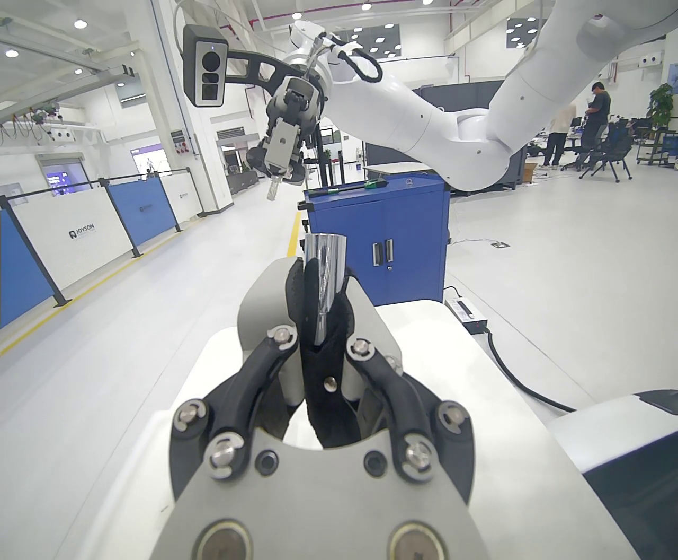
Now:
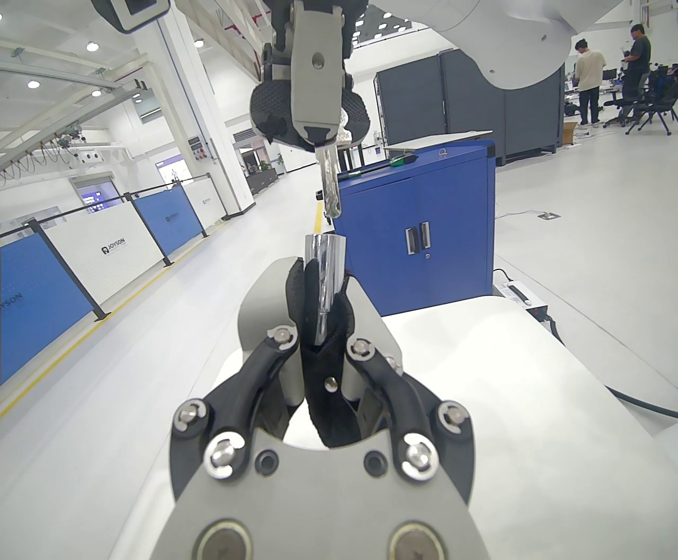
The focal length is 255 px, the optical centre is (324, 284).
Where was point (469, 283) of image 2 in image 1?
[423, 295]
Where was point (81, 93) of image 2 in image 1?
[64, 70]
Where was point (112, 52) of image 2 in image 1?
[99, 32]
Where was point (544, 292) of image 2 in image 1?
[486, 309]
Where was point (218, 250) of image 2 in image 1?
[191, 246]
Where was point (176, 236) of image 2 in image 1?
[148, 227]
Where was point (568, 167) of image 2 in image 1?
[522, 202]
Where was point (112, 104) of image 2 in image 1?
[95, 86]
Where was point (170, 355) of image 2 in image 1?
[137, 345]
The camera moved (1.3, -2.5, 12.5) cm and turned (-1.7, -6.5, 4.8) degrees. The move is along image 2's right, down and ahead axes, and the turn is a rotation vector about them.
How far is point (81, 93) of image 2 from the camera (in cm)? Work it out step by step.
In image 1: (64, 70)
Lens distortion: too large to triangulate
Depth by eye ≈ 421.8 cm
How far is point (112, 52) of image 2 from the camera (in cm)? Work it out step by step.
In image 1: (99, 32)
Lens distortion: too large to triangulate
Depth by eye ≈ 404.5 cm
